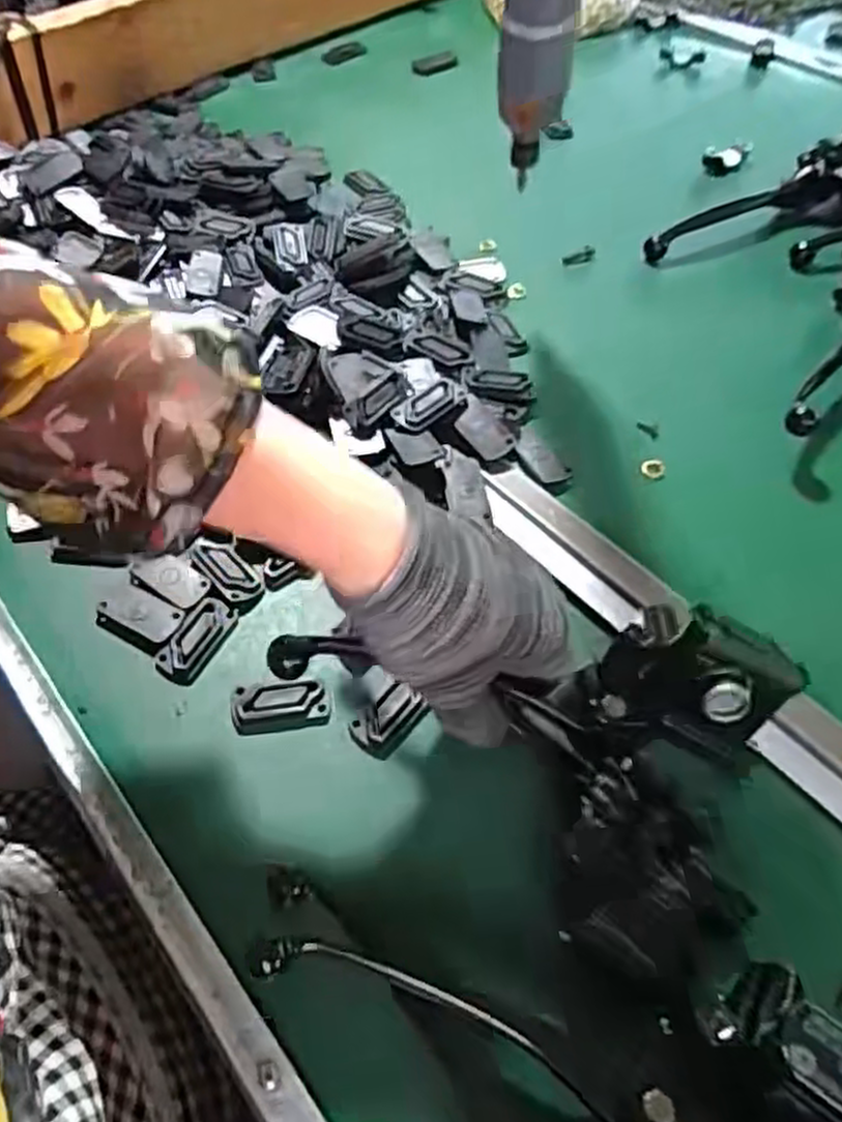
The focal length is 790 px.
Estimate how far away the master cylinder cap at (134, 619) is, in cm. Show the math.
Edges: (100, 601), (168, 641)
Real size ≈ 4.3 cm
Size in pixels = √((168 − 100)² + (641 − 601)²) = 79 px
Depth = focal length × real size ÷ size in pixels = 790 × 4.3 ÷ 79 = 43.0 cm
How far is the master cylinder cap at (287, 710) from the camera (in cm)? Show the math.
Edges: (230, 713), (330, 701)
Real size ≈ 5.0 cm
Size in pixels = √((330 − 230)² + (713 − 701)²) = 101 px
Depth = focal length × real size ÷ size in pixels = 790 × 5.0 ÷ 101 = 39.1 cm
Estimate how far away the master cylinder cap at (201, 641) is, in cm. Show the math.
Edges: (227, 604), (166, 679)
Real size ≈ 5.1 cm
Size in pixels = √((227 − 166)² + (679 − 604)²) = 97 px
Depth = focal length × real size ÷ size in pixels = 790 × 5.1 ÷ 97 = 41.5 cm
